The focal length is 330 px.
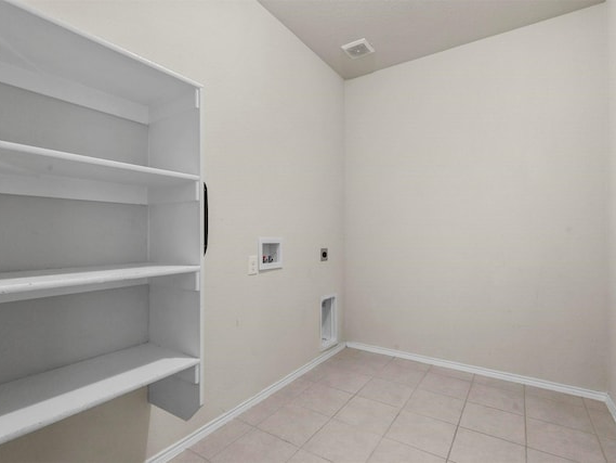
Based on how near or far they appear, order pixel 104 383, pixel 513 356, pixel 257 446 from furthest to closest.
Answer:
pixel 513 356 > pixel 257 446 > pixel 104 383

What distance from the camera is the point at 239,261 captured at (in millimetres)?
2013

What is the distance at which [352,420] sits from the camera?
1936mm

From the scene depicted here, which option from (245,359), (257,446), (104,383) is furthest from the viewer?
(245,359)

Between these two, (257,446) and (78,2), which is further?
(257,446)

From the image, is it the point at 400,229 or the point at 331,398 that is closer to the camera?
the point at 331,398

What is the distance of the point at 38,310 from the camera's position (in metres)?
1.20

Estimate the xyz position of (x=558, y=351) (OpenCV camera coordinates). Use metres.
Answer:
(1.75, 0.84, 2.28)

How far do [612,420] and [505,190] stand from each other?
155cm

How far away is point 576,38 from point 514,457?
2.62 metres

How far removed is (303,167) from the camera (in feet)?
8.56

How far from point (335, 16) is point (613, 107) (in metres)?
1.87

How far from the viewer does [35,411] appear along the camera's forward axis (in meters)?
0.94

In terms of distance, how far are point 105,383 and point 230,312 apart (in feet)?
2.81

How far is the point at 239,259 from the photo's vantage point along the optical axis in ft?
6.60

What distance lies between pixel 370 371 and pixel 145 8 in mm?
2693

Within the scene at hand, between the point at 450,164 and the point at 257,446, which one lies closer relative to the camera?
the point at 257,446

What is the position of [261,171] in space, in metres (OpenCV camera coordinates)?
(-0.30, -0.39, 2.17)

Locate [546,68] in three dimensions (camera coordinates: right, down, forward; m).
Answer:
(1.69, -1.15, 2.31)

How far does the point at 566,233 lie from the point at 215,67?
8.24ft

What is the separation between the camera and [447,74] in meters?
2.67

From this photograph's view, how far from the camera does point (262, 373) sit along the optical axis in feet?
7.20

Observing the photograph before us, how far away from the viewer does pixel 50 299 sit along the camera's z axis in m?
1.22
